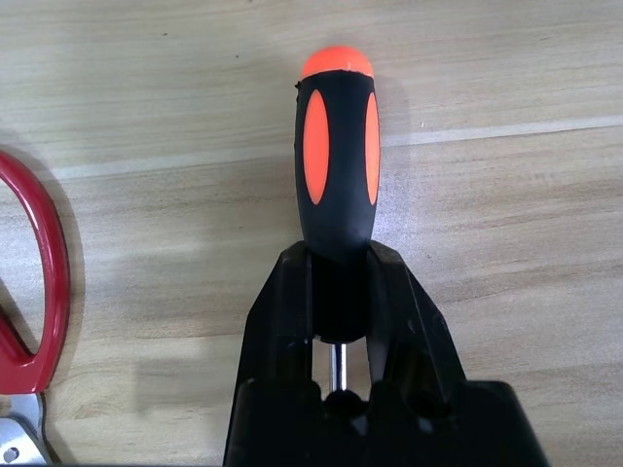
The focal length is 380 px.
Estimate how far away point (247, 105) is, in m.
0.129
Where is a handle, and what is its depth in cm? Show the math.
Position in the image: (336, 138)
Opposite edges: (337, 47), (337, 262)
Size in pixels = 262 - 47 = 215 px
True size: about 5.9 cm
Distance = focal length * true size / size in pixels = 380 * 5.9 / 215 = 10.4 cm
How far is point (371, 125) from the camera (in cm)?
10.3
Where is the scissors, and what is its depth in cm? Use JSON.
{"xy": [26, 372], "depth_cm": 12.1}
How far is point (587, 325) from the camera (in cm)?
12.1
